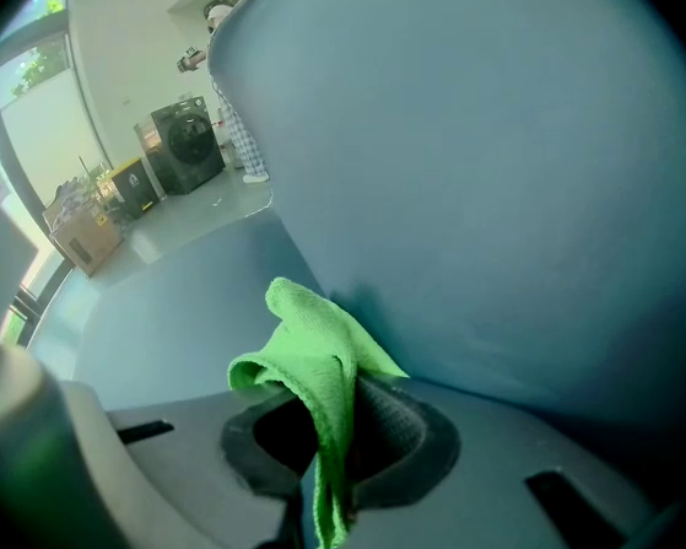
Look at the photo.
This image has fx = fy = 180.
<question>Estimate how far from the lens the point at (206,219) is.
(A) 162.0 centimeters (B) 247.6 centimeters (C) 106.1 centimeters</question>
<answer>(C)</answer>
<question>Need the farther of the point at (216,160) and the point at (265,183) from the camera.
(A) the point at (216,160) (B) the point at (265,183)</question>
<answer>(A)</answer>
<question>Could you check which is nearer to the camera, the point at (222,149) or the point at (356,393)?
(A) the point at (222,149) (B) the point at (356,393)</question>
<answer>(B)</answer>
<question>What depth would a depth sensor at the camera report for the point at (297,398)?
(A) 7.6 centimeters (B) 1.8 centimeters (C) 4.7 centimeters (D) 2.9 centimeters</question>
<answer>(A)</answer>
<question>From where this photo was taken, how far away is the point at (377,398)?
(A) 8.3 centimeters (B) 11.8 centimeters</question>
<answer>(A)</answer>
